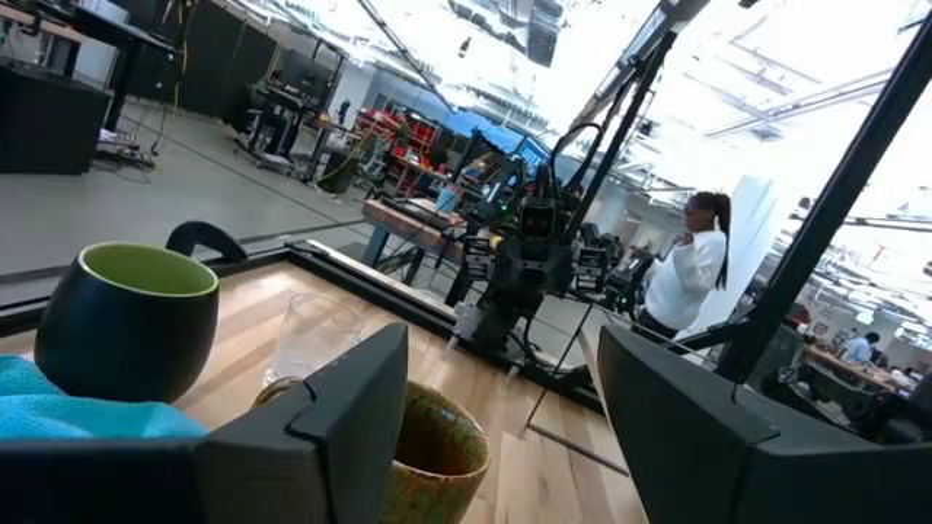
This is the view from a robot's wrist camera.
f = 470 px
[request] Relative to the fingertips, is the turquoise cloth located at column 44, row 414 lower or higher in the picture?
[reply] lower
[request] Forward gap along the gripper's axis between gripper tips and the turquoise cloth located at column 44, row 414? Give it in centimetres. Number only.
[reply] 12.8
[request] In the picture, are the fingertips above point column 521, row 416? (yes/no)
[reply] yes
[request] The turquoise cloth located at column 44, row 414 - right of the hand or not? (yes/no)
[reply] no
